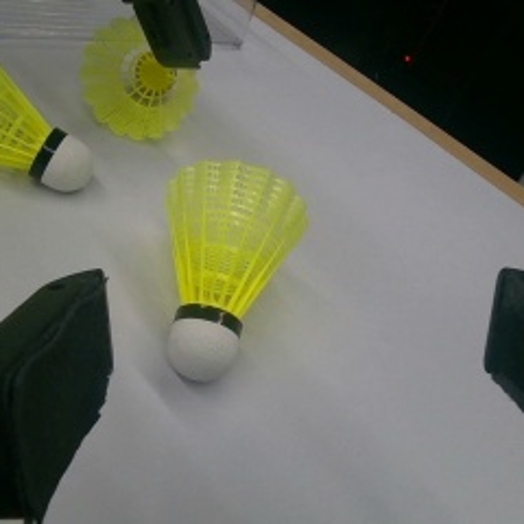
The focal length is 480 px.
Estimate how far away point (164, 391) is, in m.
0.176
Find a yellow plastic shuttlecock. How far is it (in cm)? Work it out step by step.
Position in the image: (236, 208)
Opposite edges: (236, 162), (238, 336)
Apparent size = sqrt((238 - 236)^2 + (336 - 162)^2) = 174 px
True size ≈ 6.9 cm
Distance from the camera = focal length * true size / apparent size = 480 * 6.9 / 174 = 19.0 cm
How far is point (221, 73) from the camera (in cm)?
38.7
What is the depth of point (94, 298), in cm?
8.6
